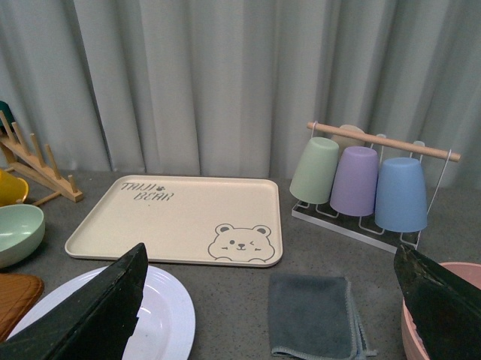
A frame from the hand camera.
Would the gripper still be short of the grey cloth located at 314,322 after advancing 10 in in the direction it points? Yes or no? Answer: No.
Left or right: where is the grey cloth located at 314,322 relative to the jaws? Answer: Right.
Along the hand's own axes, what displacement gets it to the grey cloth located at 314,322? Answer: Right 3.5 in, down 11.5 in, forward 6.9 in.
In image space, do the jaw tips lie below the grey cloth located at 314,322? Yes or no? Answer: No.
